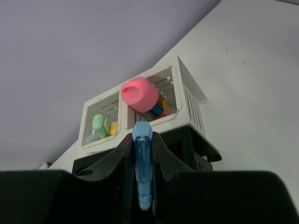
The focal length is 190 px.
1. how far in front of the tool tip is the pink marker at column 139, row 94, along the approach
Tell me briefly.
Still 8.2 cm.
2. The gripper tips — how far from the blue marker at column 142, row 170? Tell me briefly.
The gap is 2.9 cm.
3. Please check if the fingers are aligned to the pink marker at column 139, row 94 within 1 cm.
No.
